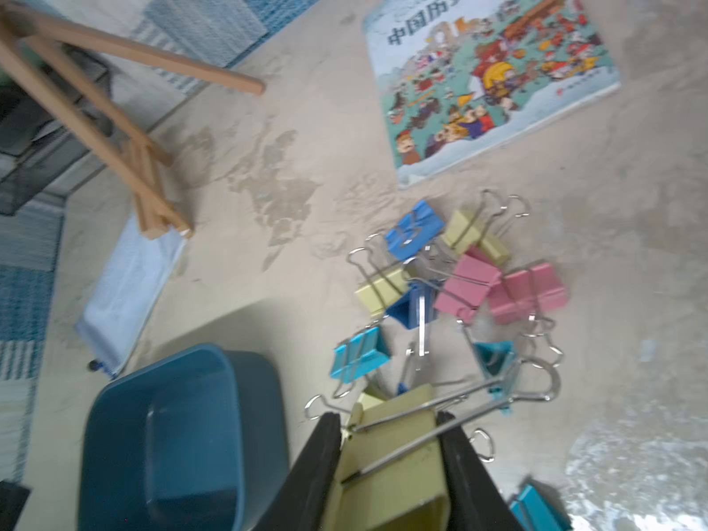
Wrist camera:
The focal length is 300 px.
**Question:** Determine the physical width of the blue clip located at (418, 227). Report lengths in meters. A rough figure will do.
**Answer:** I'd say 0.03 m.

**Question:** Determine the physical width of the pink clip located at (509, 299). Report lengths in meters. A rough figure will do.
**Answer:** I'd say 0.03 m.

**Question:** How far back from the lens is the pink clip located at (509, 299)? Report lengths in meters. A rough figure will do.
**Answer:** It's roughly 0.22 m from the lens.

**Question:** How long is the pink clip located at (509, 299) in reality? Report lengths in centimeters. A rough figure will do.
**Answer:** It's about 5 cm long.

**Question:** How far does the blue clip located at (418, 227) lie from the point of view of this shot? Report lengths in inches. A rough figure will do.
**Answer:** Depth: 11 in.

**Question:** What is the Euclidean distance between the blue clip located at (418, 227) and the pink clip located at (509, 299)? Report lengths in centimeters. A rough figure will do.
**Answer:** About 10 cm.

